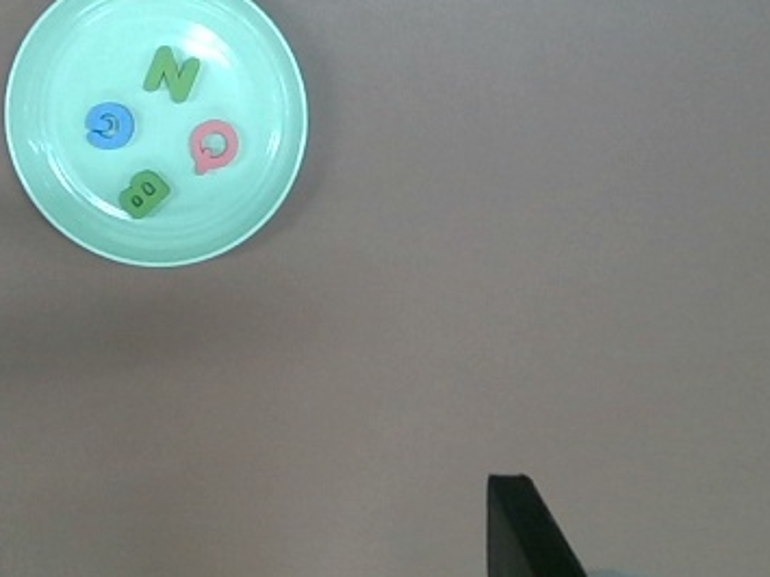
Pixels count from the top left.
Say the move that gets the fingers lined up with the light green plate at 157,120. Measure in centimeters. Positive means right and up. [-8.0, 5.8]
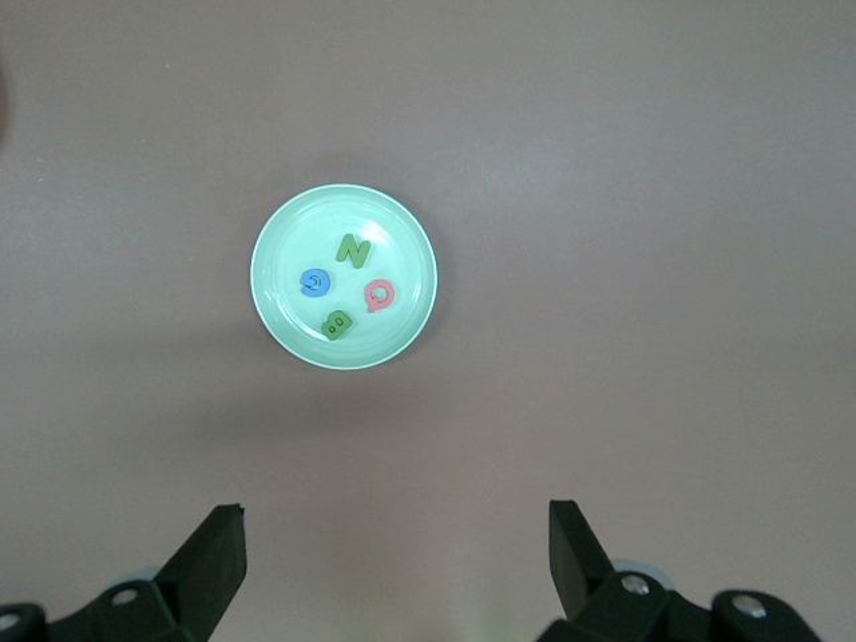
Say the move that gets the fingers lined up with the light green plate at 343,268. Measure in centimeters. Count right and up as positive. [-8.2, 7.2]
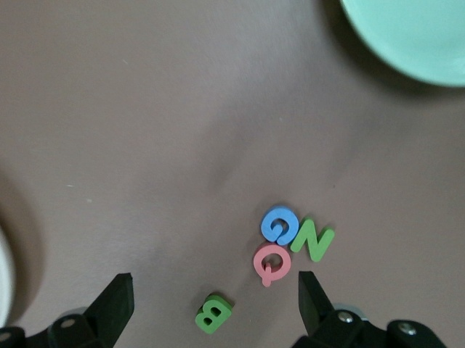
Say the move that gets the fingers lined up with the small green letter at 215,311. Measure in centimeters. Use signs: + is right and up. [-0.5, -7.3]
